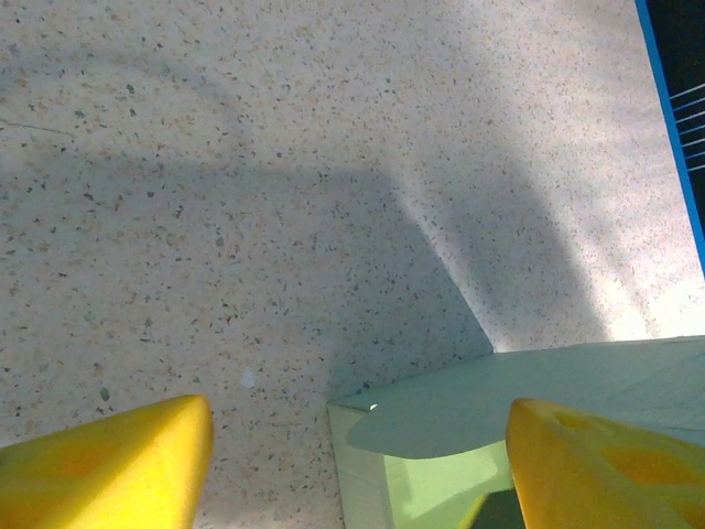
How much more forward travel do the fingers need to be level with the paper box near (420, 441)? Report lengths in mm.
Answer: 38 millimeters
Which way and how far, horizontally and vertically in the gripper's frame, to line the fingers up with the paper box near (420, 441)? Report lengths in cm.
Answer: Right: 2.2 centimeters; down: 5.1 centimeters
